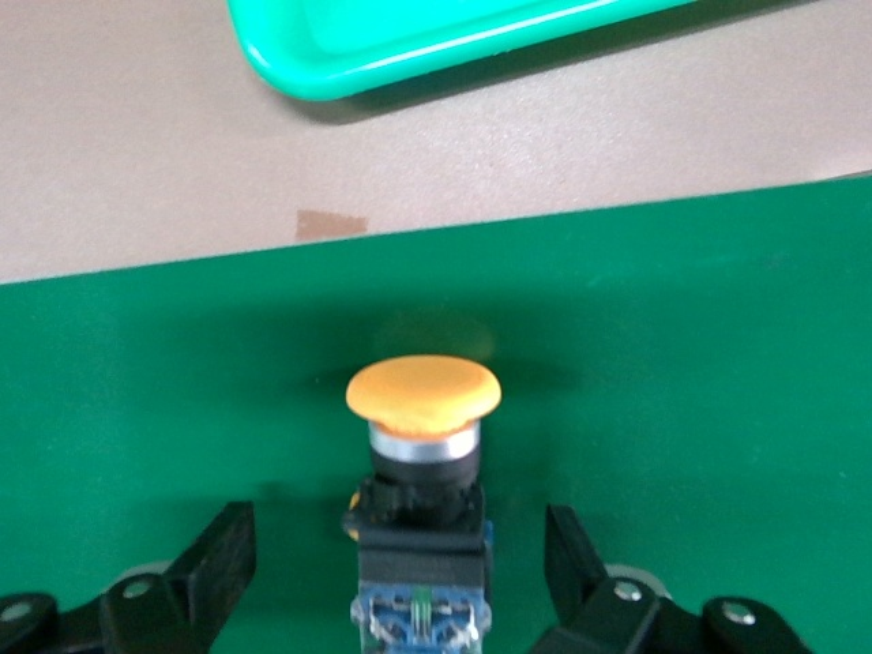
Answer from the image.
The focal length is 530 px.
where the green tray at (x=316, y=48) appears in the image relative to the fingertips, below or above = above
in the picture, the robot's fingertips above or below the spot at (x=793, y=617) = above
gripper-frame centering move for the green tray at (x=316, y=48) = 35 mm left, 161 mm up
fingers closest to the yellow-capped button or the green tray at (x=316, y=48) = the yellow-capped button
